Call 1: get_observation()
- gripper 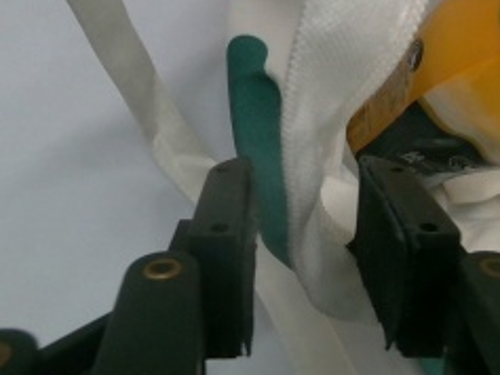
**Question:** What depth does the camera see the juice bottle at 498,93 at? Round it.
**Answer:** approximately 12 cm

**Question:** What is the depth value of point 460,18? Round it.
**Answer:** approximately 13 cm

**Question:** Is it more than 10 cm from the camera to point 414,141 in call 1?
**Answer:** yes

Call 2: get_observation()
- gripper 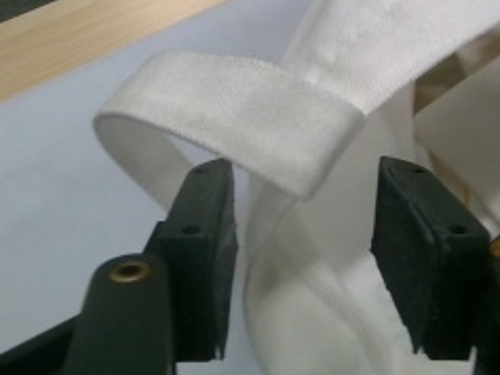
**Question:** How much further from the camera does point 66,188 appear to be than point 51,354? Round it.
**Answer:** approximately 20 cm

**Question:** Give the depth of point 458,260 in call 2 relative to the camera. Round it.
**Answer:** approximately 7 cm

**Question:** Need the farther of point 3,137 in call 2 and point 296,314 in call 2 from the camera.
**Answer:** point 3,137 in call 2

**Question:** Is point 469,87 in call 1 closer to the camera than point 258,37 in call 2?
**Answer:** yes

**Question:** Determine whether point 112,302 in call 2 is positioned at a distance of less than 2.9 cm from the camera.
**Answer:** no

